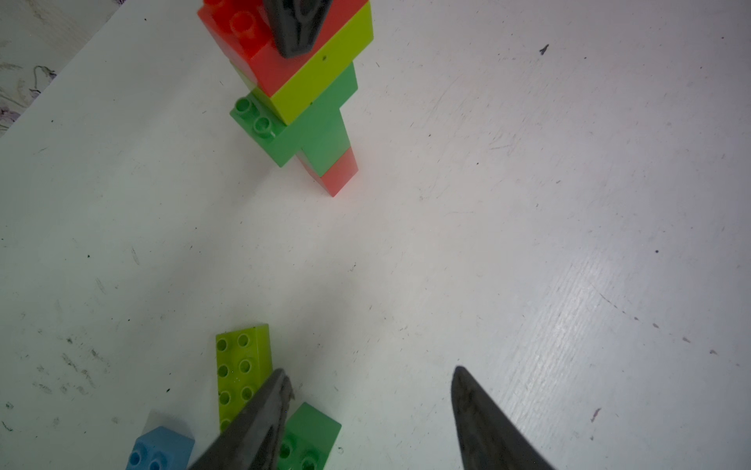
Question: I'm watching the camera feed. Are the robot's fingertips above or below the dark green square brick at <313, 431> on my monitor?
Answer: Above.

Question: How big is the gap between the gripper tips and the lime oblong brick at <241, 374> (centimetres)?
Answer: 13.3 cm.

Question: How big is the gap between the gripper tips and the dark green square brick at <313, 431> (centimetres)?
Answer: 10.4 cm.

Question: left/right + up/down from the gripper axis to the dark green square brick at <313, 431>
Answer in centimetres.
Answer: Left: 3.7 cm / down: 9.2 cm.

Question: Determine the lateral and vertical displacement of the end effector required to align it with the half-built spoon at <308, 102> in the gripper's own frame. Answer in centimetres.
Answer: Left: 2.9 cm / up: 8.3 cm.

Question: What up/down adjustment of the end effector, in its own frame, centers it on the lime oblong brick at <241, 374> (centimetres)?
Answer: Down: 7.8 cm.

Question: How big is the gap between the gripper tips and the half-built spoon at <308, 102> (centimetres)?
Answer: 11.3 cm.

